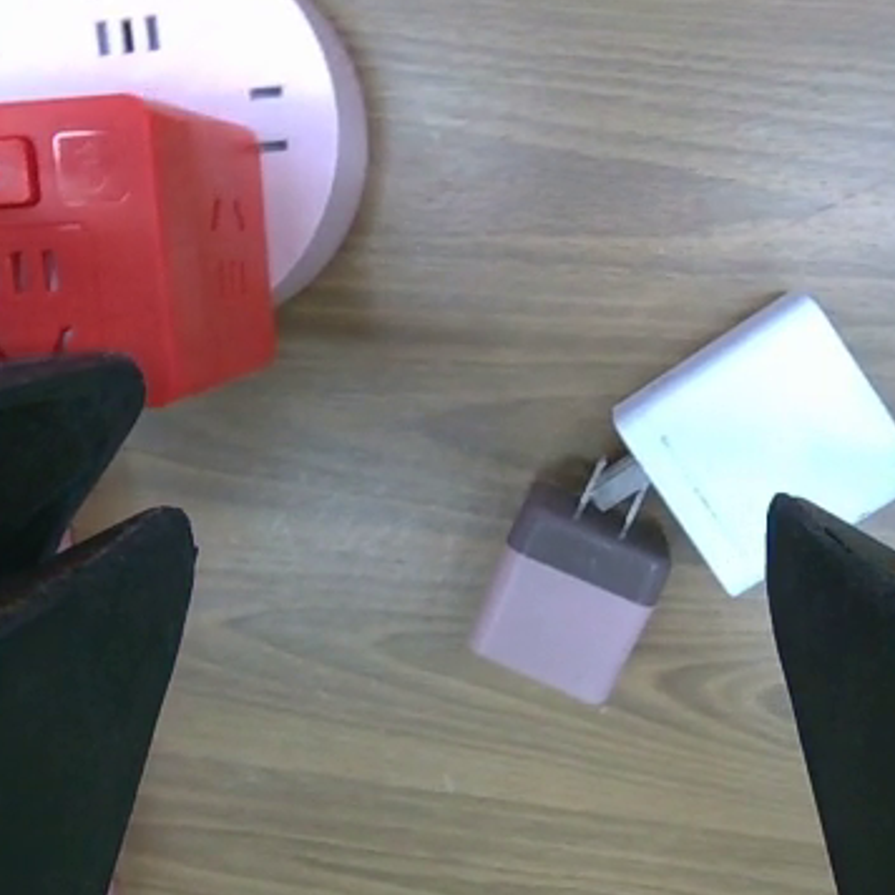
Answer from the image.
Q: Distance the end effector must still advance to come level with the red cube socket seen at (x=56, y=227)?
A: Approximately 6.3 cm.
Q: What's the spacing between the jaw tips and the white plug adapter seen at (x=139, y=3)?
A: Approximately 16.5 cm.
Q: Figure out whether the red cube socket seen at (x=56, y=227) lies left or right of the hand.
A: Left.
